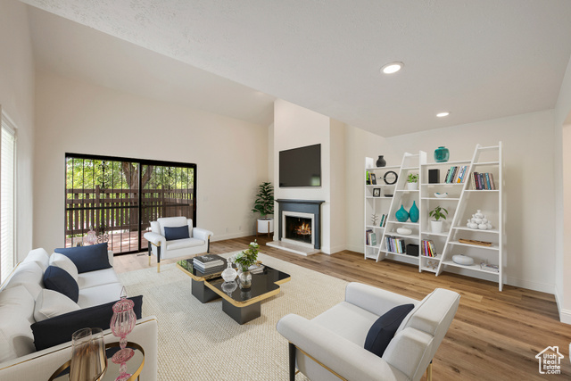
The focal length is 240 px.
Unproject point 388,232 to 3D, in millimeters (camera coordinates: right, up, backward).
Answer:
(1875, -763, -4344)

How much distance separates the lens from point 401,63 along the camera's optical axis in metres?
1.96

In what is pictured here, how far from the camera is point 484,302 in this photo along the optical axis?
2814 millimetres

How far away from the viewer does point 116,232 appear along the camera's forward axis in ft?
15.8

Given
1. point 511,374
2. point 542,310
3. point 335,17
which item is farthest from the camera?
point 542,310

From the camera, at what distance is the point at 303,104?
2.94m

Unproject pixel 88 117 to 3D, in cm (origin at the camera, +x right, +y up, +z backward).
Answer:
(-361, 134, -438)

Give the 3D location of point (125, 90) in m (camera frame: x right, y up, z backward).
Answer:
(-3.18, 1.98, -4.73)

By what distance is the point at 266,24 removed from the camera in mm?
1522

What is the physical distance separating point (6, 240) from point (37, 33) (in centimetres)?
294

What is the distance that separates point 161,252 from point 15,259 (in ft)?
5.06

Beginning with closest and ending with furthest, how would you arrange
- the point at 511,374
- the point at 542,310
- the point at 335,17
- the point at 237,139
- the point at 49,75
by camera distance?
the point at 335,17, the point at 511,374, the point at 542,310, the point at 49,75, the point at 237,139

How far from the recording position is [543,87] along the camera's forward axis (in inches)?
95.4

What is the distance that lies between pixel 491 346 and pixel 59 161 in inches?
248

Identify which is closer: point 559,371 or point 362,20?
point 362,20

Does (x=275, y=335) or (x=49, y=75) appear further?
(x=49, y=75)

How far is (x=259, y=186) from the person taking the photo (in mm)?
7031

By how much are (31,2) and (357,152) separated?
4745 millimetres

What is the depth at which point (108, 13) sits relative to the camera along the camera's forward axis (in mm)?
1439

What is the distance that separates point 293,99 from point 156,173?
387cm

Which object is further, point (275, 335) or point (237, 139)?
point (237, 139)

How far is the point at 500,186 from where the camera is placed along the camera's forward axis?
3113mm

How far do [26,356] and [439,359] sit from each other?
2539 millimetres
